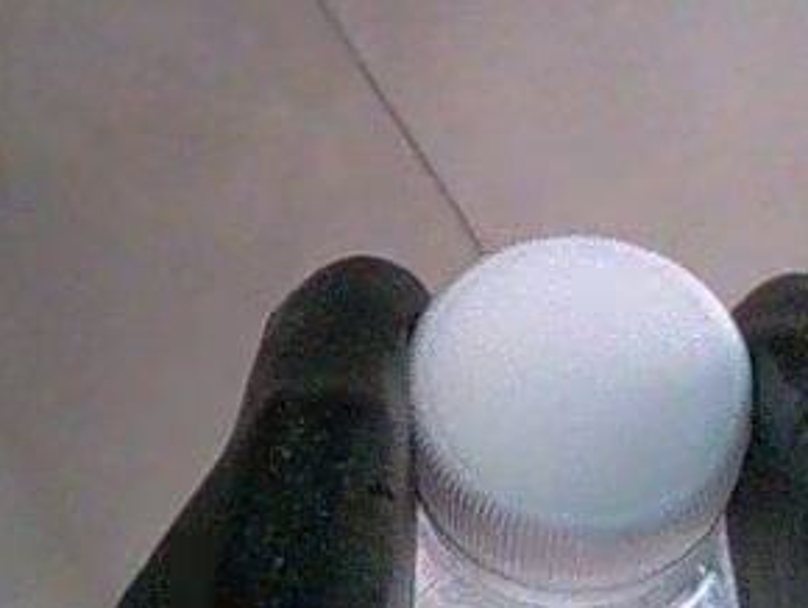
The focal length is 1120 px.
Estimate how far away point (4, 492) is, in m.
0.73
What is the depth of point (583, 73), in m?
0.62
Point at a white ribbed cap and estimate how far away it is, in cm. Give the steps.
Position in the image: (578, 372)
Endpoints: (580, 238), (580, 592)
Span in the image = 592 - 238 = 354 px
Actual span ~ 2.8 cm
Distance = focal length * actual span / span in the image = 1120 * 2.8 / 354 = 8.9 cm
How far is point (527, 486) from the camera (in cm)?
8.0
